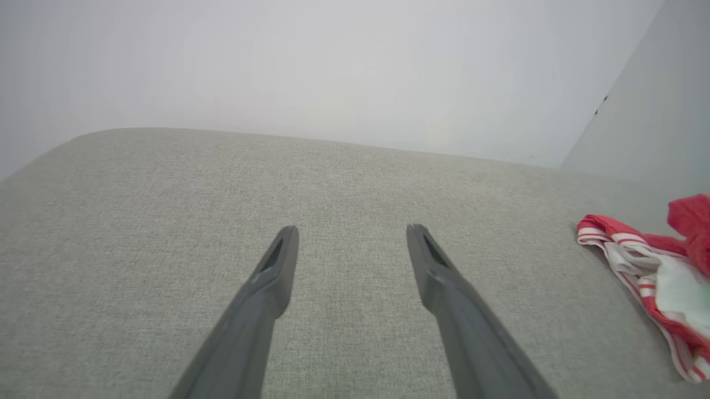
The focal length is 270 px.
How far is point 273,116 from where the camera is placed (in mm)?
574

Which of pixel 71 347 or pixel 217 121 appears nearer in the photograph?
pixel 71 347

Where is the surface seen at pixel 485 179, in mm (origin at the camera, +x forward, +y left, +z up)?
(378, -183, 14)

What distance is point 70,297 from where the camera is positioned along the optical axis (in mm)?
173

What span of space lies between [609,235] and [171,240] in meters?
0.416

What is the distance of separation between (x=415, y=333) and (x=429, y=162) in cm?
26.9

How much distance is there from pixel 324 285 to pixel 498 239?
0.599ft

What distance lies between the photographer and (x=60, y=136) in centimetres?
52.8

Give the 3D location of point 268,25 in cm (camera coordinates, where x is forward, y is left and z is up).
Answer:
(48.3, 15.3, 29.3)

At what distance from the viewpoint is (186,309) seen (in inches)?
6.96

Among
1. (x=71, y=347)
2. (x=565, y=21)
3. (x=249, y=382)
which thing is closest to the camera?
(x=249, y=382)

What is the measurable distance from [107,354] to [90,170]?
0.239 meters

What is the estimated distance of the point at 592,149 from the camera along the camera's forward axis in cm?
74.0

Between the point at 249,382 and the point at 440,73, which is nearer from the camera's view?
the point at 249,382

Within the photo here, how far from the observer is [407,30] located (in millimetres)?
518

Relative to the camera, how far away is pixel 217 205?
262mm

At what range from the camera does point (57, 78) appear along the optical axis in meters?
0.474

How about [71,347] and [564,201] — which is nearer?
[71,347]

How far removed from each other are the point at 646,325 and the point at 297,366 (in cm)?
28.8

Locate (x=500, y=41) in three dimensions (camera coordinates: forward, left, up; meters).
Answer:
(0.551, -0.300, 0.305)

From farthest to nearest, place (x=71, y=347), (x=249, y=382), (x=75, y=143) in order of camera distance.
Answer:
(x=75, y=143), (x=71, y=347), (x=249, y=382)

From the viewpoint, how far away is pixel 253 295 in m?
0.071

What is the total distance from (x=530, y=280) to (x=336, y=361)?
18.1cm
